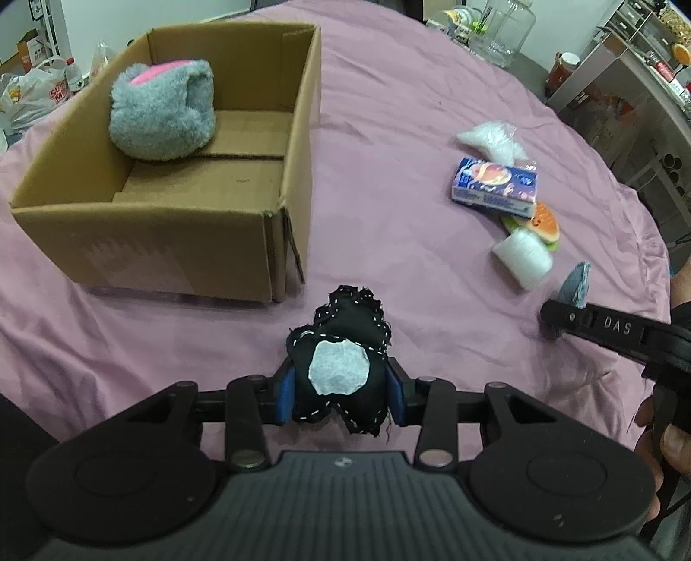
* **the surface at (337, 436) depth value:** 160 mm
* **the surface at (521, 362) distance from viewpoint:** 196 mm
* **the surface at (433, 398)–the surface at (324, 390) distance:** 46 mm
* **straight-line distance the surface at (533, 304) to the surface at (267, 387):** 218 mm
* **the surface at (533, 304) depth value:** 225 mm
* **less depth (the surface at (381, 146) vs the surface at (433, 398)):** The surface at (433, 398)
* **estimated depth of the surface at (324, 390):** 119 mm
* **measured depth of the surface at (267, 387):** 101 mm
